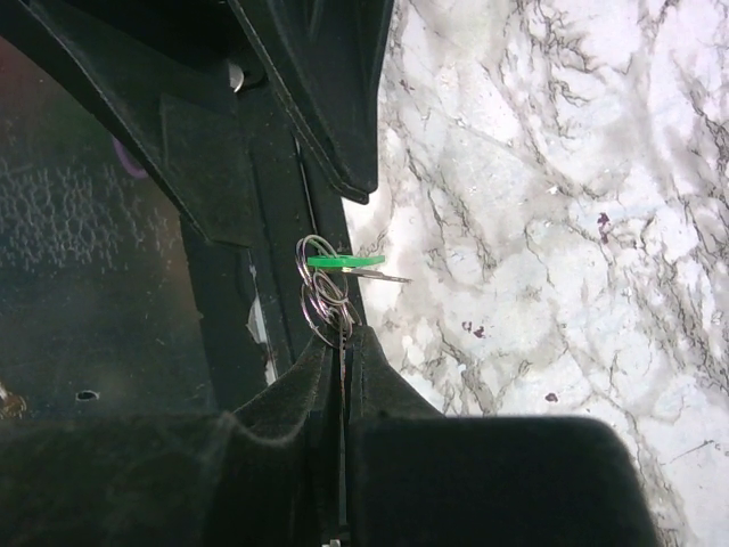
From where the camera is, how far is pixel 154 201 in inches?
16.77

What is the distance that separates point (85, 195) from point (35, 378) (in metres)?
0.19

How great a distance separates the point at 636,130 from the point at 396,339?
0.26m

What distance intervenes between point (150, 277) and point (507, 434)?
0.45 metres

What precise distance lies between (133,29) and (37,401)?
1.512ft

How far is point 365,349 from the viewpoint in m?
0.12

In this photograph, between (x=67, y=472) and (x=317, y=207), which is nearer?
(x=67, y=472)

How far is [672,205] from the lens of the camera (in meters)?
0.35

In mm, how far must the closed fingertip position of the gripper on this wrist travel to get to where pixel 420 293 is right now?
242

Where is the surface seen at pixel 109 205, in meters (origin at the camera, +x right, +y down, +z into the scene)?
(-0.253, -0.070, 0.434)

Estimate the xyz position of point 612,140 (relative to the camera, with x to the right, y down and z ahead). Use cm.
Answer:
(19.9, -11.0, 35.9)

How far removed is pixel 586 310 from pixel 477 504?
376 millimetres

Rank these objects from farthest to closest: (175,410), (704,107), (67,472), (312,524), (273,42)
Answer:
(175,410), (704,107), (273,42), (312,524), (67,472)

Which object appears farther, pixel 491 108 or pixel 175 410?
pixel 175 410

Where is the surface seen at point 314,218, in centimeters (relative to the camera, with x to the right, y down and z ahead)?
(-4.8, -5.3, 40.5)

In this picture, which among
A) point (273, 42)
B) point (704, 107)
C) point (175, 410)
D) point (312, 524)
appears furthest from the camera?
point (175, 410)

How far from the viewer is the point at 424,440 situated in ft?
0.10

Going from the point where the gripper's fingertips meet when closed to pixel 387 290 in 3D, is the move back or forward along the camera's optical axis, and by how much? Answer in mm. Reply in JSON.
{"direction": "forward", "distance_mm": 241}

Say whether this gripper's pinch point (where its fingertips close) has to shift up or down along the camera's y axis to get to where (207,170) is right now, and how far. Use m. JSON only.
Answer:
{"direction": "up", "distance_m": 0.053}

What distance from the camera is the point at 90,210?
1.435 ft

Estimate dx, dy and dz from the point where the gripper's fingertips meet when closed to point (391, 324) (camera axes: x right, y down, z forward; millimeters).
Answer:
(26, 22, 241)

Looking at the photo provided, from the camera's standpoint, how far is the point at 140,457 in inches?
1.22

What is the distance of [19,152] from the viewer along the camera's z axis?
0.45 m

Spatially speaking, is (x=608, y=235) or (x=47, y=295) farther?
(x=47, y=295)

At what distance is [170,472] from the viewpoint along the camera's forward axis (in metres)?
0.03

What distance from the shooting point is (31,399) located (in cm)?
44.9

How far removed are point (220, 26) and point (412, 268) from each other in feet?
0.86
